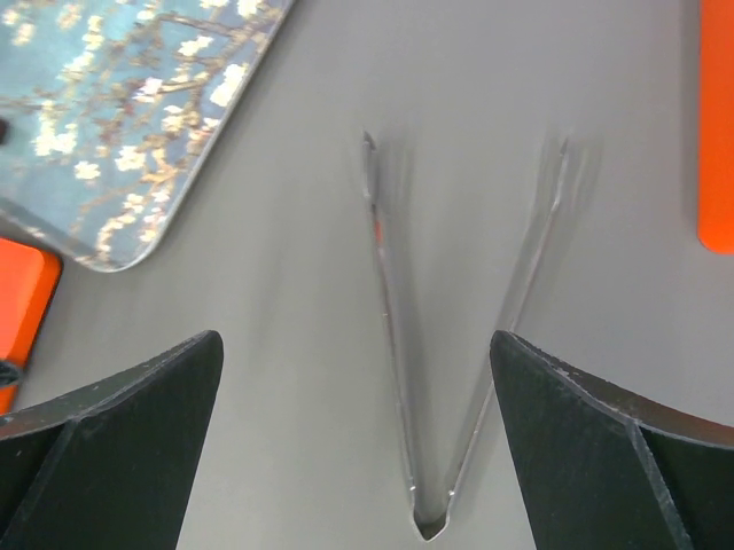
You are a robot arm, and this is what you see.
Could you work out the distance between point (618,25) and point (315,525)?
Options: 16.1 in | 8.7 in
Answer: 16.1 in
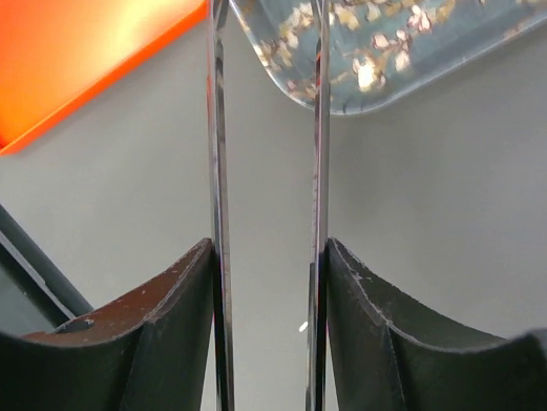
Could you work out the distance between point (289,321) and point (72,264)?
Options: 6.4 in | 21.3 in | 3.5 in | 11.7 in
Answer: 6.4 in
